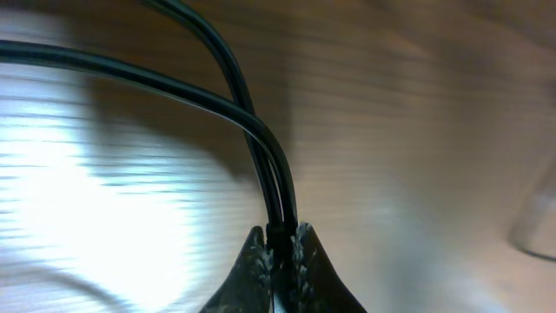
range to the surface at column 242, row 157:
0.11 m
viewer distance to the surface at column 437, row 69:
0.13 m
the surface at column 399, row 136 camera distance:
0.14 m
the surface at column 293, row 164 z-depth:
0.12 m
